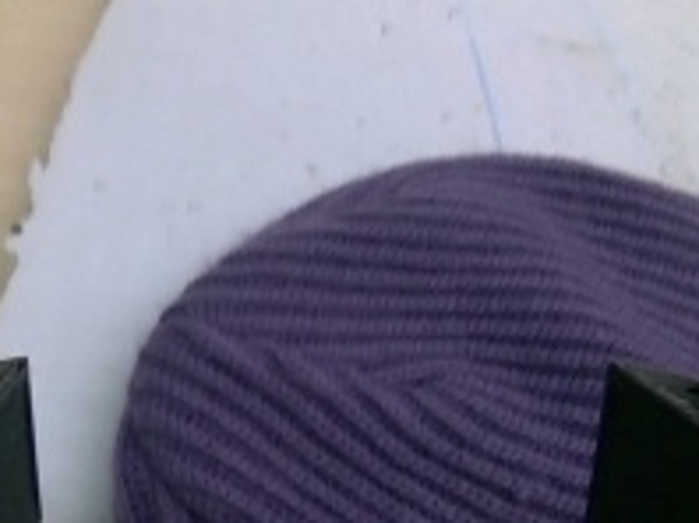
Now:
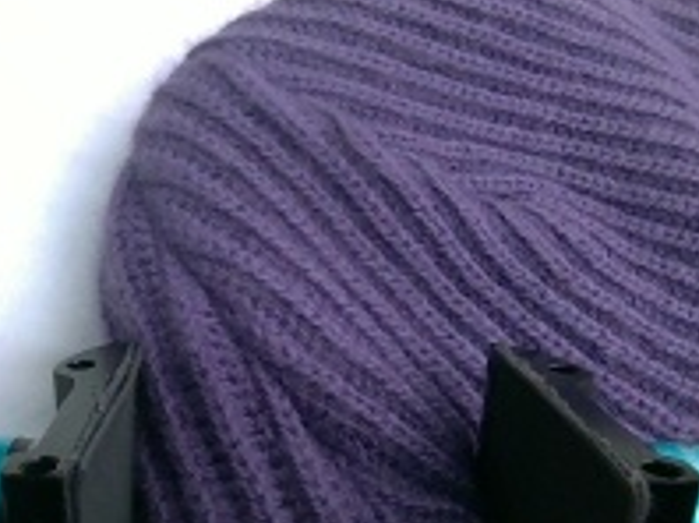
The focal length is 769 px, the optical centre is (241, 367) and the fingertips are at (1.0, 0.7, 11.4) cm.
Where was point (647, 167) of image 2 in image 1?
[535, 333]
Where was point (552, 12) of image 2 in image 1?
[437, 225]
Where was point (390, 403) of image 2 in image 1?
out of view
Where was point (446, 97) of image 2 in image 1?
[363, 312]
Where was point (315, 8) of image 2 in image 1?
[251, 264]
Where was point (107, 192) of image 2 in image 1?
[113, 441]
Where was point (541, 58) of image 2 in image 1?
[435, 263]
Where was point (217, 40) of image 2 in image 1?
[179, 305]
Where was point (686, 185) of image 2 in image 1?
[568, 342]
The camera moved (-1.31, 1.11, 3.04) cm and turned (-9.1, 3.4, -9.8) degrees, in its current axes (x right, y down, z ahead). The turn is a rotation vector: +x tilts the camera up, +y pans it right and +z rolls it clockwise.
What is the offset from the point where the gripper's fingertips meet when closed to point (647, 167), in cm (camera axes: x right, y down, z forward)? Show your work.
In image 1: (535, 333)
Lens distortion: small
Without the rotation = (535, 333) rotated by (9.1, -3.4, 9.8) degrees = (500, 258)
Disparity in x = 500 − 647 = -147 px
Pixels from centre = 500 − 241 = 259 px
Depth = (focal length × move right − pixels from centre × move ahead) / disparity = (769 × (-1.31) − 259 × 3.04) / (-147) = (-1007.39 − 787.36) / (-147) = -1794.75 / (-147) = 12.2 cm
Right of the camera = (x − centre x) × depth / focal length = (647 − 241) × 12.2 / 769 = 6.4 cm
Down from the camera = (y − centre y) × depth / focal length = (167 − 367) × 12.2 / 769 = -3.2 cm
Offset = (right, down, depth) − fingertips = (6.4, -3.2, 12.2) − (1.0, 0.7, 11.4) = (5.4, -3.9, 0.8) cm
Would closing now pinch that exact spot? no
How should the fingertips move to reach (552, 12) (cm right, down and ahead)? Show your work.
In image 1: (437, 225)
Lens distortion: small
Without the rotation = (437, 225) rotated by (9.1, -3.4, 9.8) degrees = (428, 131)
Disparity in x = 428 − 552 = -124 px
Pixels from centre = 428 − 241 = 187 px
Depth = (focal length × move right − pixels from centre × move ahead) / disparity = (769 × (-1.31) − 187 × 3.04) / (-124) = (-1007.39 − 568.48) / (-124) = -1575.87 / (-124) = 12.7 cm
Right of the camera = (x − centre x) × depth / focal length = (552 − 241) × 12.7 / 769 = 5.1 cm
Down from the camera = (y − centre y) × depth / focal length = (12 − 367) × 12.7 / 769 = -5.9 cm
Offset = (right, down, depth) − fingertips = (5.1, -5.9, 12.7) − (1.0, 0.7, 11.4) = (4.1, -6.6, 1.3) cm
Would closing now pinch that exact spot? no
